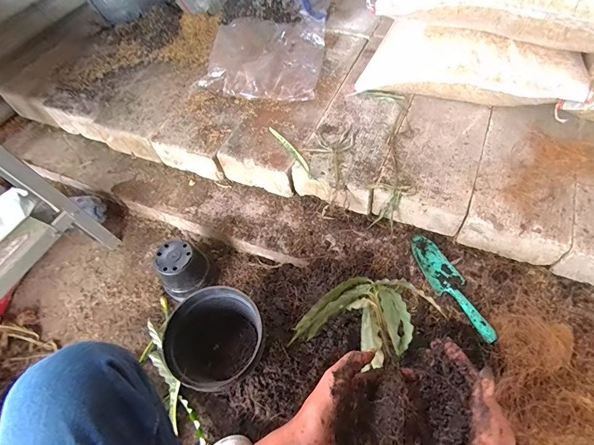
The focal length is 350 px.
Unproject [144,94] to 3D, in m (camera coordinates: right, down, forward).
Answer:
(-0.453, -0.386, 1.100)

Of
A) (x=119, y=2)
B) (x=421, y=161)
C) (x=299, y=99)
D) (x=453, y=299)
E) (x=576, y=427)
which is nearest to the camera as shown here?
(x=576, y=427)

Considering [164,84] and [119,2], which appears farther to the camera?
[119,2]

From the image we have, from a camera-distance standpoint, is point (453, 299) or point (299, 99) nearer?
point (453, 299)

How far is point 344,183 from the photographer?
0.802 meters

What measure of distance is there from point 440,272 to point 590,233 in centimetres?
29.8

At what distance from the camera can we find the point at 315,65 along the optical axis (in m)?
1.068

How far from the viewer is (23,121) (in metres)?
1.199

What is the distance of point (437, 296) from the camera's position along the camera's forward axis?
72.1cm

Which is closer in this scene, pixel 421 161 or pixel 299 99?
pixel 421 161

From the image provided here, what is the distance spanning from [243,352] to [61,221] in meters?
0.503

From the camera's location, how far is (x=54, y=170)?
3.618 ft

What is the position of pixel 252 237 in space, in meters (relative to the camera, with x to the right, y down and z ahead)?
(-0.106, 0.036, 0.883)

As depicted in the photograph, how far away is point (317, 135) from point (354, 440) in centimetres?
70.8

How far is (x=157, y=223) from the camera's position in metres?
1.016

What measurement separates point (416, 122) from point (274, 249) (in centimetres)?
48.5

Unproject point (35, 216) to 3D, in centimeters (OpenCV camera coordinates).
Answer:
(-57.9, -1.4, 83.8)

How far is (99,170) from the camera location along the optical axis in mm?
1073

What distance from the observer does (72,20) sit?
1325 mm

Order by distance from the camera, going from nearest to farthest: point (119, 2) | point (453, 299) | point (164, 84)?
point (453, 299) → point (164, 84) → point (119, 2)

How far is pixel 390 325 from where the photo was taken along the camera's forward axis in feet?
1.847

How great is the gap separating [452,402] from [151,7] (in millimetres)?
1486

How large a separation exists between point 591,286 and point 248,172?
2.690 feet
